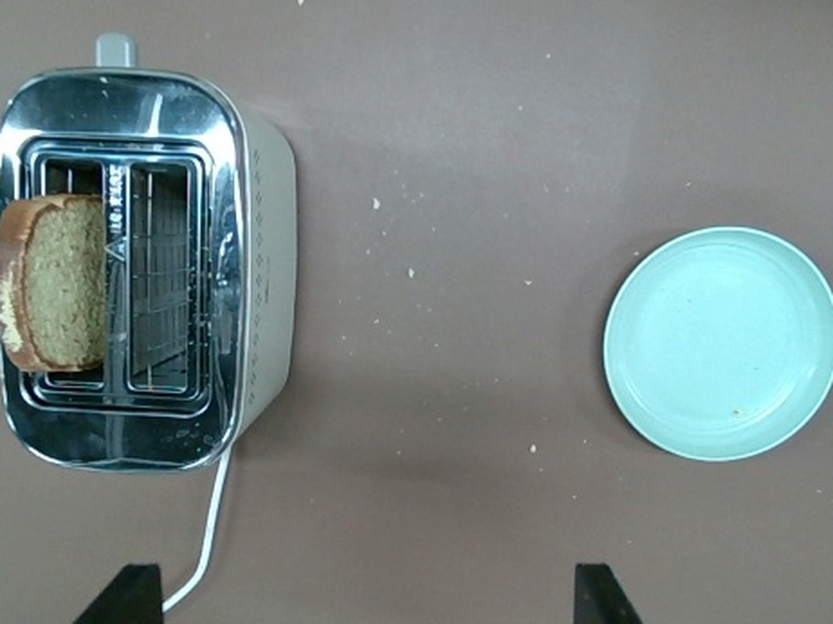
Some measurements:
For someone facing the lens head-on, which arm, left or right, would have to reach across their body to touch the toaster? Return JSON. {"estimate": "left"}
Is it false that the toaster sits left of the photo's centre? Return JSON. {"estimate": "no"}
